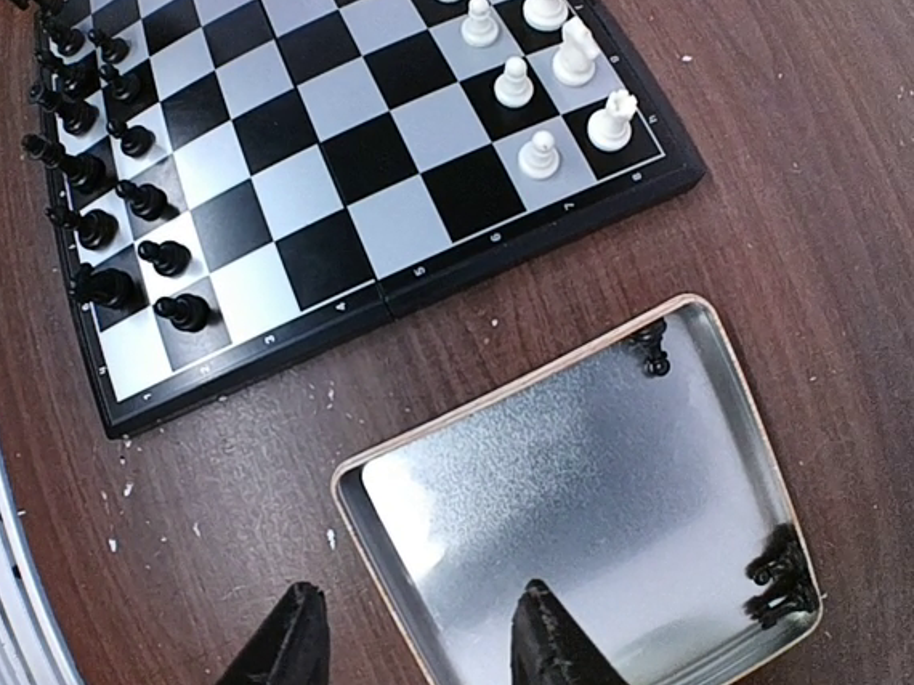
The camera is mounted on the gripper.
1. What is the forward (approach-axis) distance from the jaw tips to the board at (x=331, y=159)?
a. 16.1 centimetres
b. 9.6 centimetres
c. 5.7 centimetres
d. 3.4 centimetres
a
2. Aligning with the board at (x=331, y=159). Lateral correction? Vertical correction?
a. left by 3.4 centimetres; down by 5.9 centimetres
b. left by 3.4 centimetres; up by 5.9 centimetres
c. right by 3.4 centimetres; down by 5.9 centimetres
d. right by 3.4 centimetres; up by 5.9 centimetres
b
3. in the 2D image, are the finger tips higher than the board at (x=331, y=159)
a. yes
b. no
b
